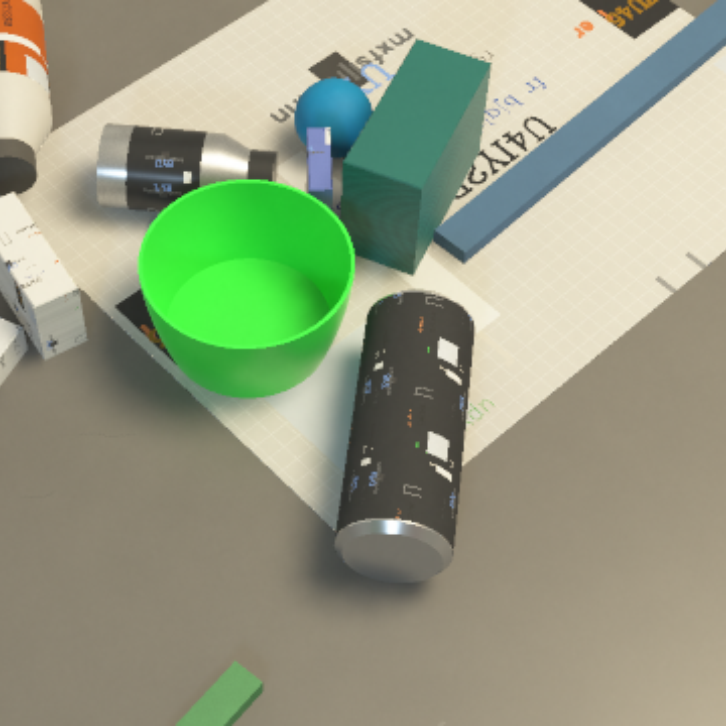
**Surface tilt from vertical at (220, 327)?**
Roughly 90°

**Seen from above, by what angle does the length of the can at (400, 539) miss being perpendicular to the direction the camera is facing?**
Roughly 83°

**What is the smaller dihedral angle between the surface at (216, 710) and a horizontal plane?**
Roughly 1°

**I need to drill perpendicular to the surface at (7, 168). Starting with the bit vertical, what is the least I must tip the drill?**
Roughly 89°

